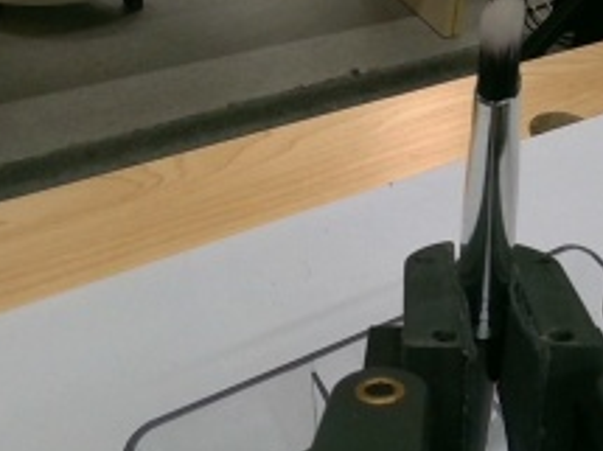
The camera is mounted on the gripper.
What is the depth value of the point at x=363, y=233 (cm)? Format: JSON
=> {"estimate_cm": 30.7}
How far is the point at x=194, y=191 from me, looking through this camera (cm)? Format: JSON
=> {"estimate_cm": 36.4}
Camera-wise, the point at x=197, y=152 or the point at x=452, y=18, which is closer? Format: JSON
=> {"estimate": "point at x=197, y=152"}
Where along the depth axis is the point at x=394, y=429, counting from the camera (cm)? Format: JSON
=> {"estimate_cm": 6.2}
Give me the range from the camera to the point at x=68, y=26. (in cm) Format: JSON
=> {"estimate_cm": 170.8}
